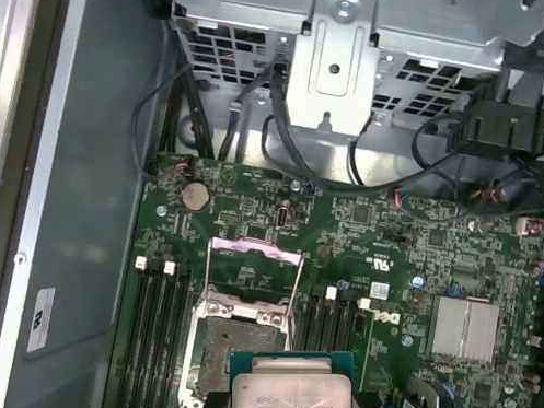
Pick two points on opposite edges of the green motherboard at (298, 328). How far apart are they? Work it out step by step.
True size ≈ 30.2 cm
Opposite edges: (121, 297), (526, 368)
Size in the image = sqrt((526 - 121)^2 + (368 - 297)^2) = 411 px
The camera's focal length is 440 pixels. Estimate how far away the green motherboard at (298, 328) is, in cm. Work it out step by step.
Depth = focal length * true size / size in the image = 440 * 30.2 / 411 = 32.3 cm
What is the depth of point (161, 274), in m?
0.312
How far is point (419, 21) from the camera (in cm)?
24.7
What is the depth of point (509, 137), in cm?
25.1
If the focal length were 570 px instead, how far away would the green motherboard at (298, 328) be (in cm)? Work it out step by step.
Depth = focal length * true size / size in the image = 570 * 30.2 / 411 = 41.9 cm
